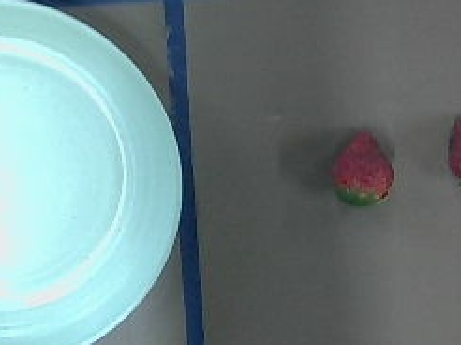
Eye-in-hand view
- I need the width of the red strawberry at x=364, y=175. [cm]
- 2.9 cm
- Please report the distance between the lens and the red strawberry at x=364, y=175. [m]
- 0.443 m
